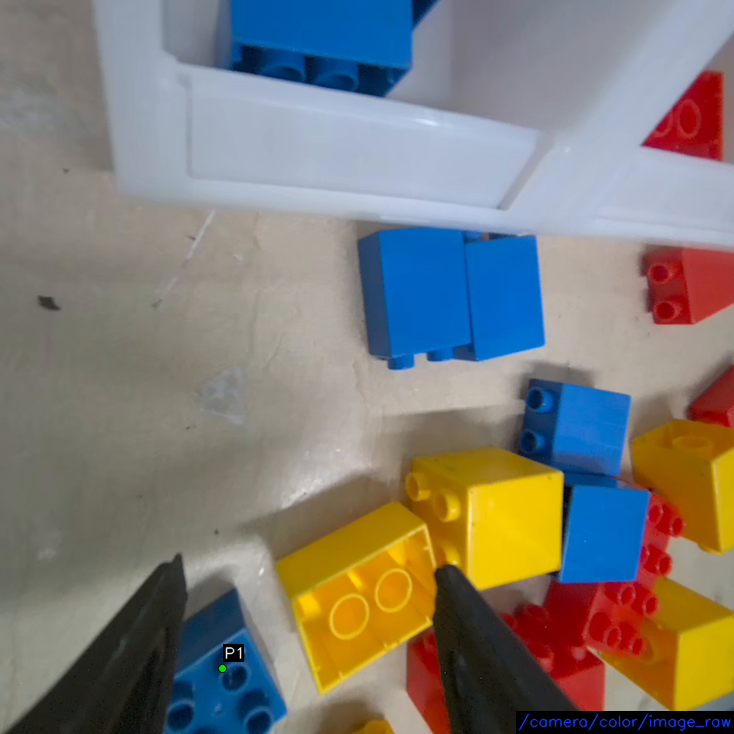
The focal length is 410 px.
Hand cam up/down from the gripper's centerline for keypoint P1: down
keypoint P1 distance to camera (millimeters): 113
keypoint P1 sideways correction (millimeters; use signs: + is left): 24
